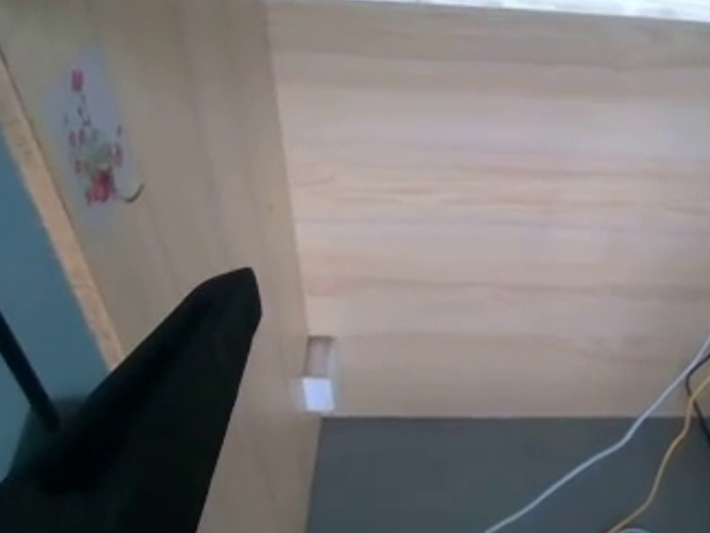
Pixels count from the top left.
The spot at (250, 123) is at a depth of 743 millimeters.
Of the spot at (301, 437) and the spot at (623, 33), the camera is closer to the spot at (623, 33).
Seen from the camera, the spot at (397, 343) lies at a depth of 1111 millimeters.
The spot at (638, 288) has a depth from the camera of 1011 millimeters.
